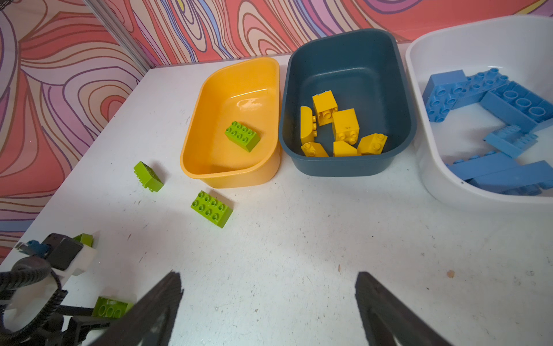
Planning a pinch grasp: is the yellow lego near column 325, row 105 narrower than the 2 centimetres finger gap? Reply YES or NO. NO
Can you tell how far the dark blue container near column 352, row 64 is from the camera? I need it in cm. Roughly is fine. 37
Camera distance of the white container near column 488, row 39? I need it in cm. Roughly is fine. 27
